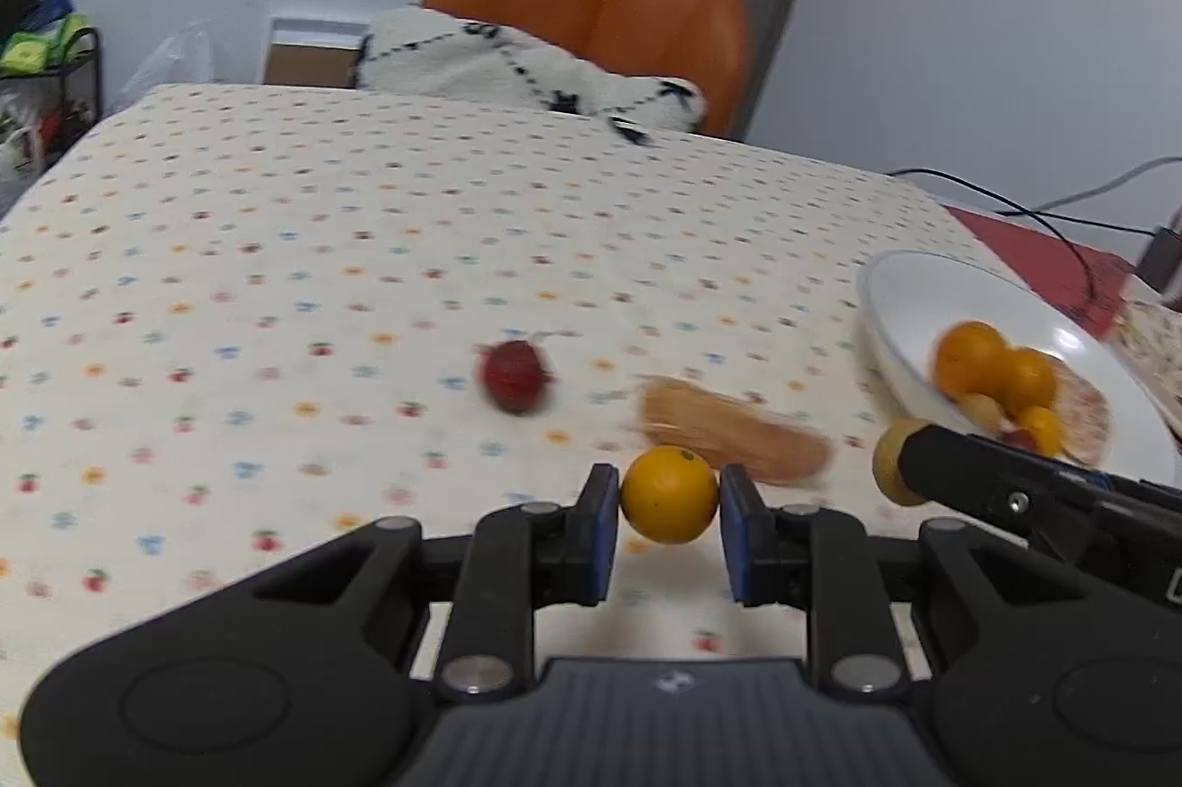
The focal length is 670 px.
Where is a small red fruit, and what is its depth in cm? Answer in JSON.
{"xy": [513, 376], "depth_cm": 22.7}
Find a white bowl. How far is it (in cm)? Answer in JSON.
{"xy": [914, 296], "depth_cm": 36.5}
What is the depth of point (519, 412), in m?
0.234
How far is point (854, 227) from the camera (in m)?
0.493
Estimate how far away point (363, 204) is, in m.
0.317
